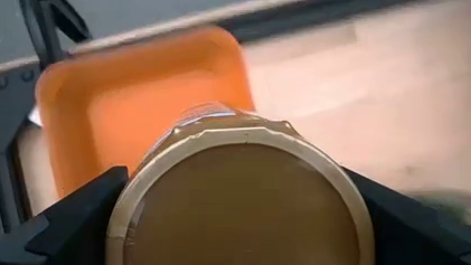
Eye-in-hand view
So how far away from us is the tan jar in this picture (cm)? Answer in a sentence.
The depth is 7.9cm.

